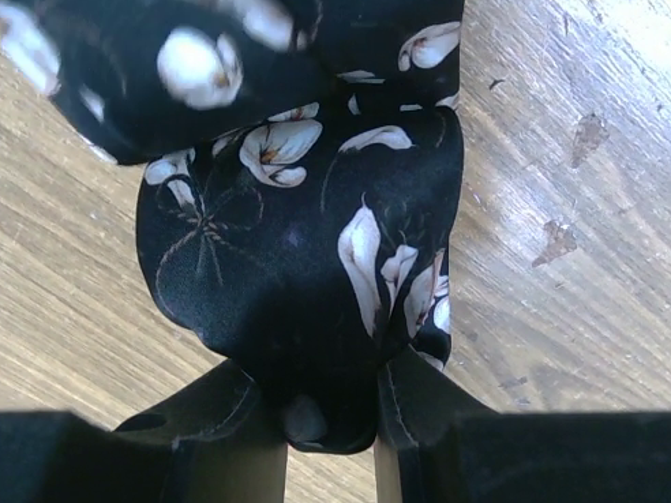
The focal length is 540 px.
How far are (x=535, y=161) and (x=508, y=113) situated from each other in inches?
0.54

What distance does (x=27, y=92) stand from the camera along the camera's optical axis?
5.49 inches

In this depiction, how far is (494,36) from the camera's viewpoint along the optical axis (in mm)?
112

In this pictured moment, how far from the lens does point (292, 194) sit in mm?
87

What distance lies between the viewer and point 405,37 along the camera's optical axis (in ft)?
0.269

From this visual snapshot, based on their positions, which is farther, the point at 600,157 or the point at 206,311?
the point at 600,157

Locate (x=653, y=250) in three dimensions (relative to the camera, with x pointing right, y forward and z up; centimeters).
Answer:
(8.0, 13.1, 0.0)

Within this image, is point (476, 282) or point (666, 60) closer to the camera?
point (666, 60)

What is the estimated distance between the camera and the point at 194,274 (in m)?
0.090

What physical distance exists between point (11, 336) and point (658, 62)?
213mm

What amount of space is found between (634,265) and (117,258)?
146 mm

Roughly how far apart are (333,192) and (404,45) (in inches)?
1.01

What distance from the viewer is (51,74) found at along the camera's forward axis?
7.4cm

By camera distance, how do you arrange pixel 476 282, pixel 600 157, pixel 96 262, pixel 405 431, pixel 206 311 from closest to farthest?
pixel 405 431
pixel 206 311
pixel 600 157
pixel 476 282
pixel 96 262

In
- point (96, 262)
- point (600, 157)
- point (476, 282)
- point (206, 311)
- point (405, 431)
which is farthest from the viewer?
point (96, 262)

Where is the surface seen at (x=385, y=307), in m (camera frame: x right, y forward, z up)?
(0.009, 0.091, -0.009)

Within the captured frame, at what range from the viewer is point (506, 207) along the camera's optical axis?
133 millimetres

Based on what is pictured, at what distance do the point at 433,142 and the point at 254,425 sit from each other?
56 mm

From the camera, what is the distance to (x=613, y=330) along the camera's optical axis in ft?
0.480

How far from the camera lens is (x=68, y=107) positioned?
0.077 m

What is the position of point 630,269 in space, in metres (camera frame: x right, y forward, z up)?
(0.077, 0.135, -0.005)

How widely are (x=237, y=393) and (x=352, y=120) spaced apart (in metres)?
0.050

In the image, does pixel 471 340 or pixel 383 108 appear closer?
pixel 383 108
